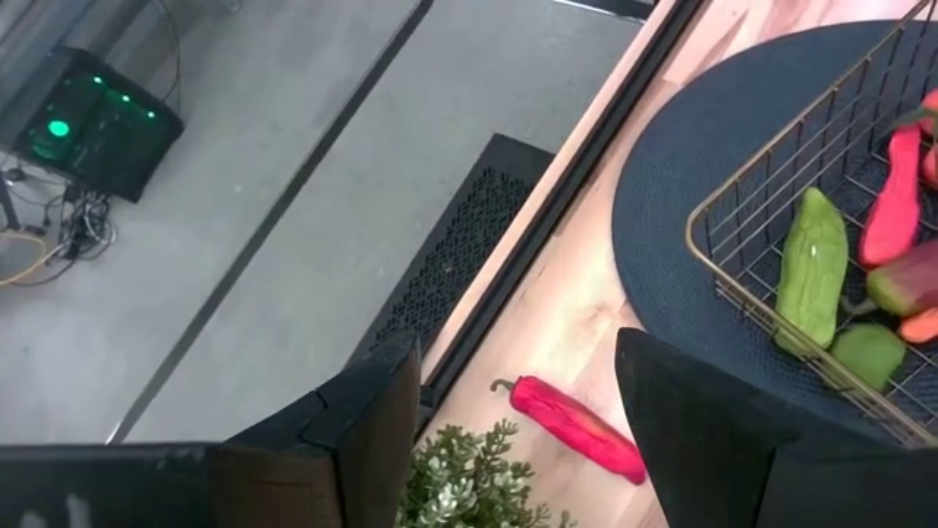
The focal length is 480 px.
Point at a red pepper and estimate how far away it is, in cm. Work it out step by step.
Location: (562, 415)
Edge pixels: (561, 441), (585, 406)
Size in the image = √((585 − 561)² + (441 − 406)²) = 42 px
Actual size ≈ 3.5 cm
Distance from the camera = focal length × actual size / size in the image = 480 × 3.5 / 42 = 40.0 cm
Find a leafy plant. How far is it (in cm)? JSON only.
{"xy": [466, 490], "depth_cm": 27.8}
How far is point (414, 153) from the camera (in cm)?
170.5
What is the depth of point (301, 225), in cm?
179.8
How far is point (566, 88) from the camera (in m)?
1.557
